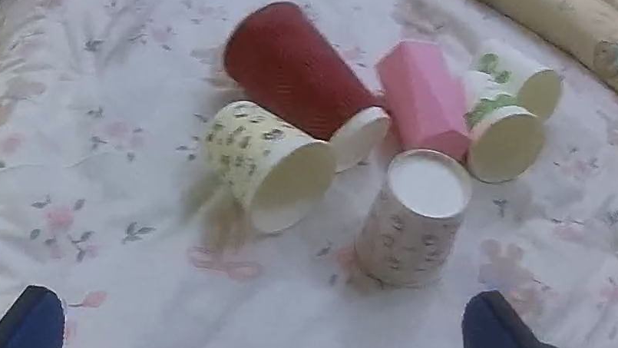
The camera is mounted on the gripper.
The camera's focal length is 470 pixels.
the white cup seen at <273, 168> how wide 6 centimetres
Please tell me how long the white cup seen at <273, 168> is. 9 centimetres
Let me know the depth of the red ribbed cup seen at <282, 61>. 35 centimetres
What's the range from the camera to the pink box? 35 centimetres
